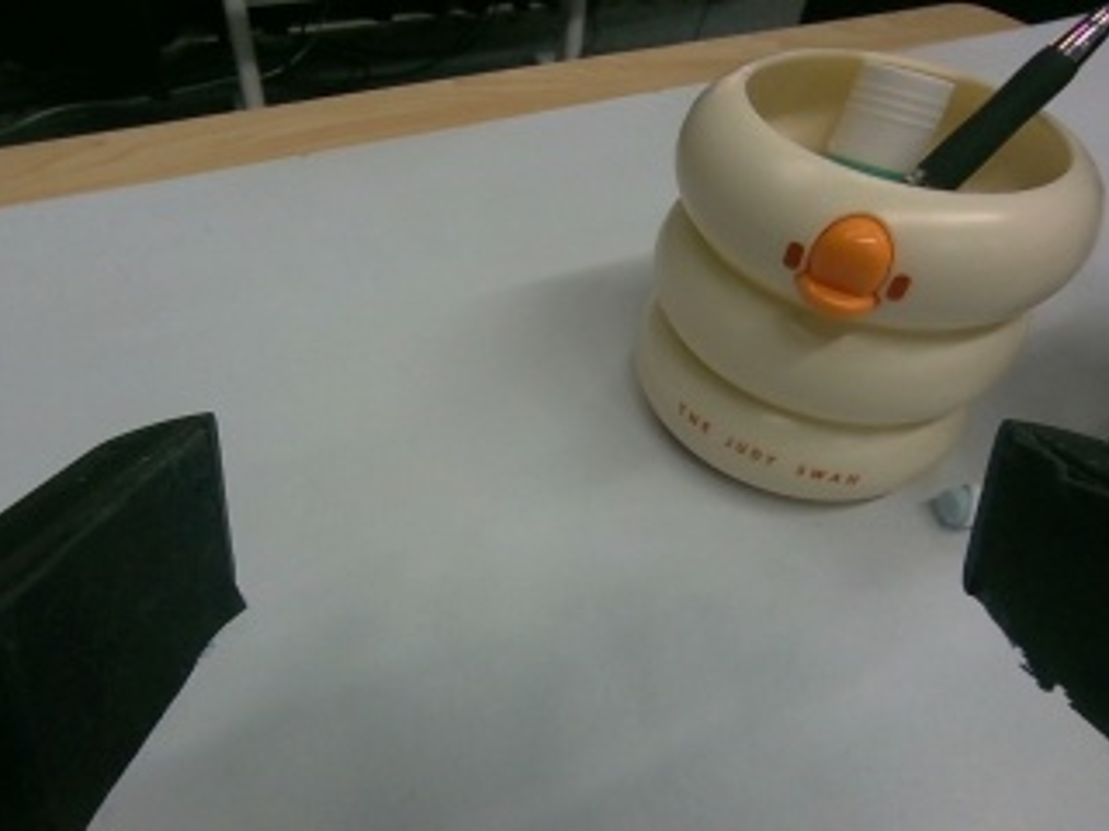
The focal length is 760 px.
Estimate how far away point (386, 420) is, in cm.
23.7
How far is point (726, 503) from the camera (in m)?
0.222
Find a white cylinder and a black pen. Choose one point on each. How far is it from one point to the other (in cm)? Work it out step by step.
White cylinder: pixel (885, 109), depth ≈ 20.6 cm
Black pen: pixel (1006, 112), depth ≈ 18.5 cm
Difference across the image ≈ 2.3 cm
Depth difference = 20.6 − 18.5 = 2.1 cm
Distance = √(difference across the image² + depth difference²) = √(2.3² + 2.1²) = 3.1 cm
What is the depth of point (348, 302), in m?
0.276
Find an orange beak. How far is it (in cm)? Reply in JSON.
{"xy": [847, 264], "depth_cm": 15.8}
